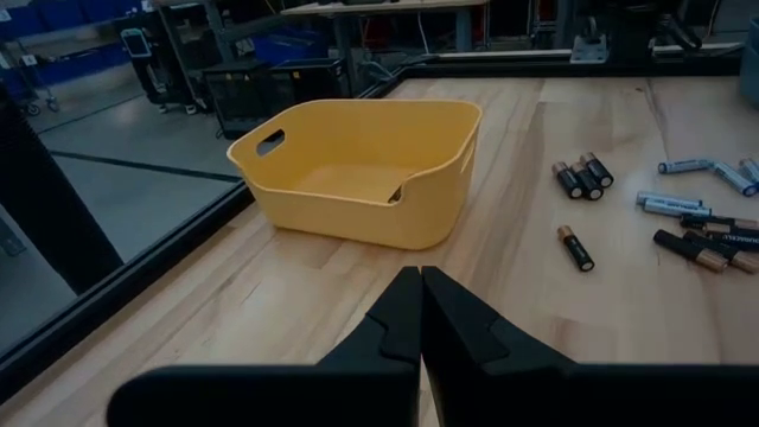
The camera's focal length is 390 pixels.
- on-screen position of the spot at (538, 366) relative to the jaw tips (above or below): below
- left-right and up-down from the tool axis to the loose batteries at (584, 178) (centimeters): 17.0 to the right and 2.9 down
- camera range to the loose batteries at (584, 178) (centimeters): 34.3
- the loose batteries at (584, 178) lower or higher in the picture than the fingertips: higher
